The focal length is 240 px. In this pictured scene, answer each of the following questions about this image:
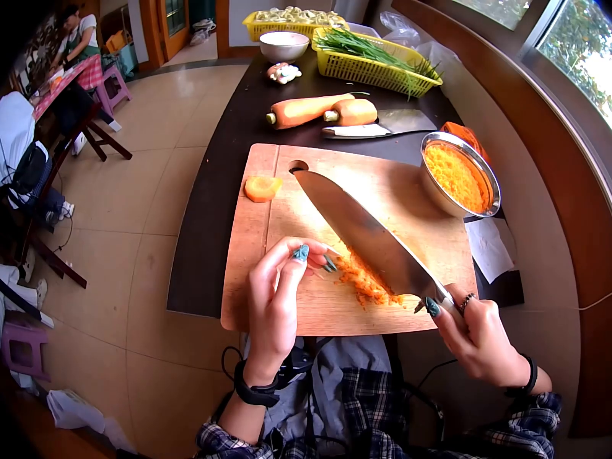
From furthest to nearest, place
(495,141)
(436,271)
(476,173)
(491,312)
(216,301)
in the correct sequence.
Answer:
1. (495,141)
2. (476,173)
3. (436,271)
4. (216,301)
5. (491,312)

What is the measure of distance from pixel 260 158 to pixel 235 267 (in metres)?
0.16

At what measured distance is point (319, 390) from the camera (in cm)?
40.8

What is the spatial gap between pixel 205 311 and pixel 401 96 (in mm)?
628

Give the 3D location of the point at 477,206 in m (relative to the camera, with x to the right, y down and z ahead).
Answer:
(0.266, -0.039, 0.295)

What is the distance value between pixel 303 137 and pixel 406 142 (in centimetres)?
20.5

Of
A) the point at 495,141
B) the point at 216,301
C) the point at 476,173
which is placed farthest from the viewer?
the point at 495,141

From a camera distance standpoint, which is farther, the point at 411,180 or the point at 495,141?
the point at 495,141

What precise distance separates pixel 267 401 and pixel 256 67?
26.18 inches

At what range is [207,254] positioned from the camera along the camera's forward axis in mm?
261

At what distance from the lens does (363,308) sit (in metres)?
0.25

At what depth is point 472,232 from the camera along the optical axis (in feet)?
1.10

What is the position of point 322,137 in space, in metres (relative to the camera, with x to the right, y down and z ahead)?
(0.026, -0.159, 0.384)

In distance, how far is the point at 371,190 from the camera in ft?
1.05

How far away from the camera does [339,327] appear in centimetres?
23.6

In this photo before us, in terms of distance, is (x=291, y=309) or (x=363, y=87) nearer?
(x=291, y=309)

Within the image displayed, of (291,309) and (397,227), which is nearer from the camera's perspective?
(291,309)

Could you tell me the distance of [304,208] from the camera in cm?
29.5

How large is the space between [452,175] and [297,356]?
1.092 ft

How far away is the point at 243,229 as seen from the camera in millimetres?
275

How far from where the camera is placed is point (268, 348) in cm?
17.6

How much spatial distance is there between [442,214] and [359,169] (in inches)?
5.83

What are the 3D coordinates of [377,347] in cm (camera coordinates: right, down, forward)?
(15.7, 26.6, 46.5)
